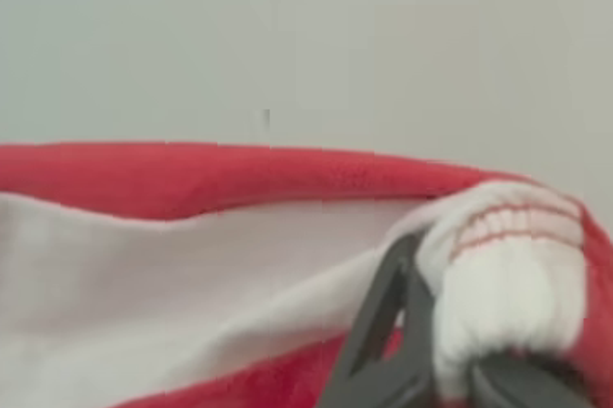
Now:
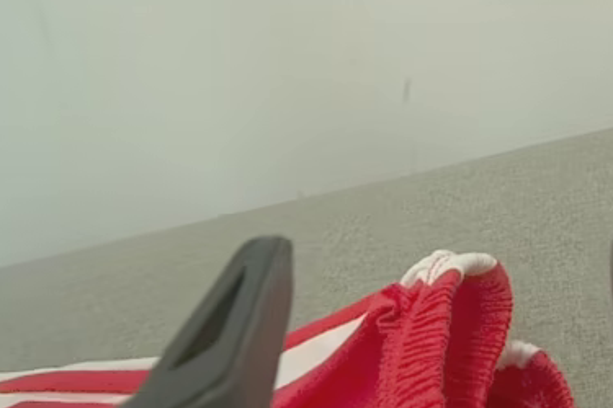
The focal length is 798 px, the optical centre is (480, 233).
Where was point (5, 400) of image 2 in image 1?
out of view
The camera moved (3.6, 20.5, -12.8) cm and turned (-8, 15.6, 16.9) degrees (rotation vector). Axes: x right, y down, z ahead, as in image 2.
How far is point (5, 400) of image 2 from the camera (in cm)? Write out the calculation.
Same point in image 1: out of view, so can't triangulate
Depth: about 31.4 cm
